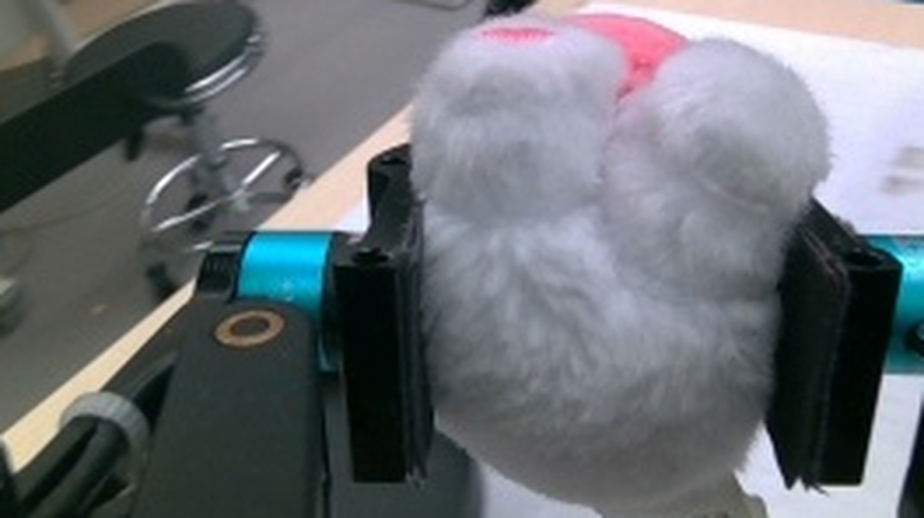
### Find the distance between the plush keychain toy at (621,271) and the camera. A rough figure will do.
8 cm

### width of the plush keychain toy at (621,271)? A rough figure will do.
4 cm

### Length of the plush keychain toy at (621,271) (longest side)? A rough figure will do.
6 cm

